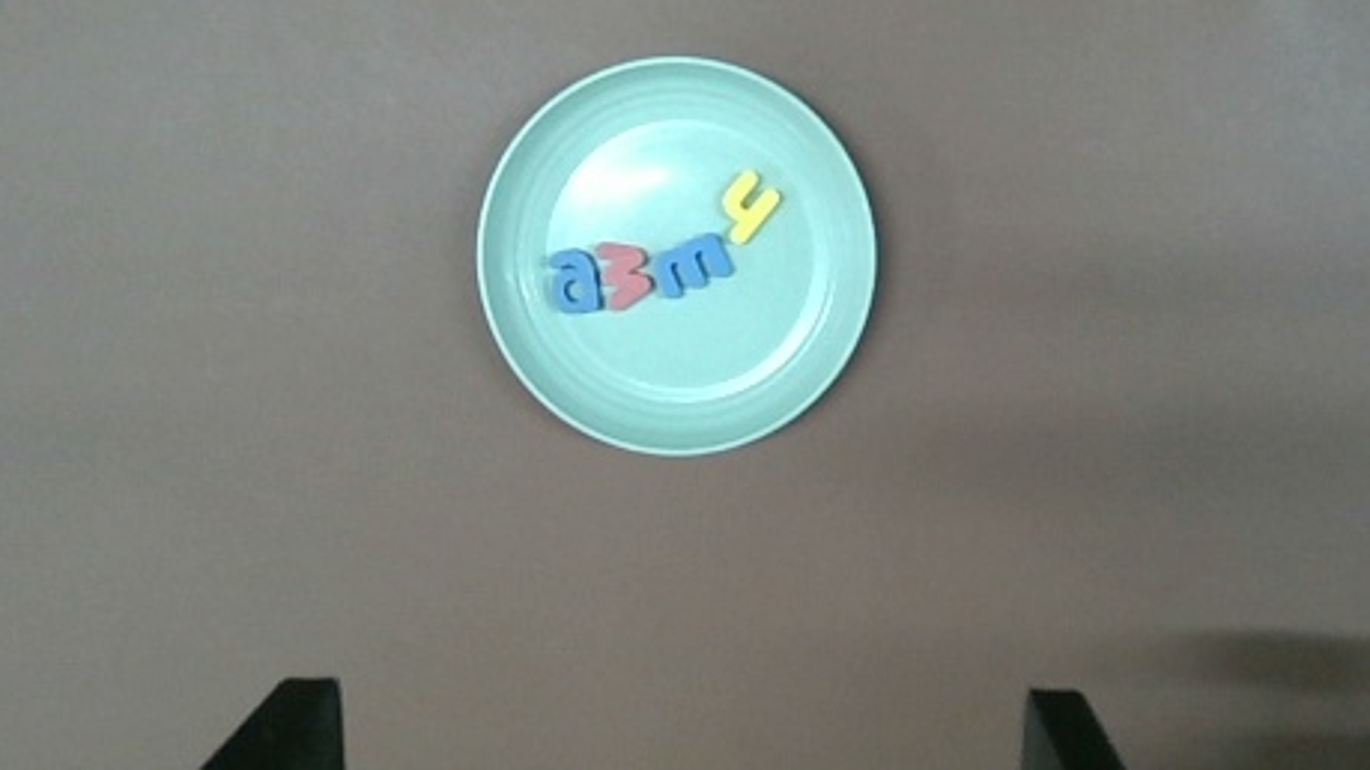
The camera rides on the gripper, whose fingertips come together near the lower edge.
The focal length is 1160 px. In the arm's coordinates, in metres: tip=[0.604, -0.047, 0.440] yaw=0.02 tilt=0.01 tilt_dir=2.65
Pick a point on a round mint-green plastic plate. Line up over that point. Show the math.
Round mint-green plastic plate: pixel (744, 326)
Where the gripper would land: (750, 360)
Error right in the picture ≈ -0.003 m
Error up in the picture ≈ 0.017 m
Picture right, in the arm's axes = (cos(yaw), sin(yaw)) = (cos(0.02), sin(0.02)) = (1.000, 0.020)
Picture up, in the arm's axes = (-sin(yaw), cos(yaw)) = (-0.020, 1.000)
Move = error right · picture right + error up · picture up = -0.003 · (1.000, 0.020) + 0.017 · (-0.020, 1.000) = (-0.003, 0.017) m
Goal = tip + move = (0.604, -0.047) + (-0.003, 0.017) = (0.601, -0.030) m
Distance to move = √((-0.003)² + 0.017²) = 0.017 m
Lined up before moving (within 0.02 m)? 0.017 < 0.02, so yes
